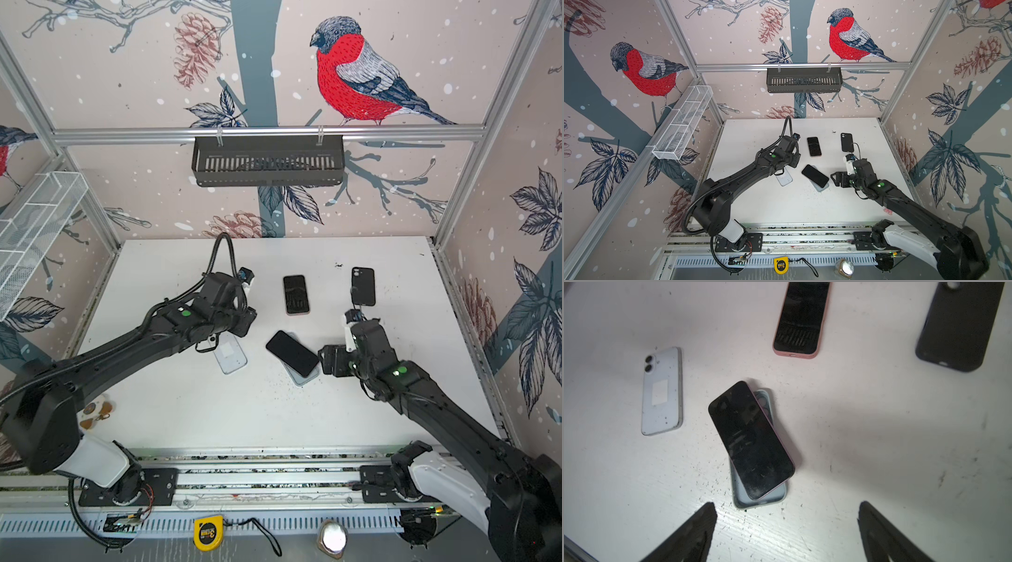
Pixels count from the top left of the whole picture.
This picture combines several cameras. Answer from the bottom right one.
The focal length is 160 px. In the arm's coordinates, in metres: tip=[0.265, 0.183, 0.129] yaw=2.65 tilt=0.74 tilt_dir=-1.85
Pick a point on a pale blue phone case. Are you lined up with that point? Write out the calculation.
Pale blue phone case: at (769, 497)
Going straight down, the gripper lands at: (802, 484)
Gap right in the picture: about -0.045 m
Gap up in the picture: about -0.016 m
Picture right, in the arm's axes = (cos(yaw), sin(yaw)) = (cos(2.65), sin(2.65)) = (-0.882, 0.472)
Picture up, in the arm's axes = (-sin(yaw), cos(yaw)) = (-0.472, -0.882)
Move = gap right * picture right + gap up * picture up = -0.045 * (-0.882, 0.472) + (-0.016) * (-0.472, -0.882) = (0.047, -0.007) m
Target = tip + move = (0.265, 0.183) + (0.047, -0.007) = (0.312, 0.176) m
Length of the move = sqrt(0.047^2 + (-0.007)^2) = 0.048 m
Lined up (within 0.02 m)? 0.048 >= 0.02, so no
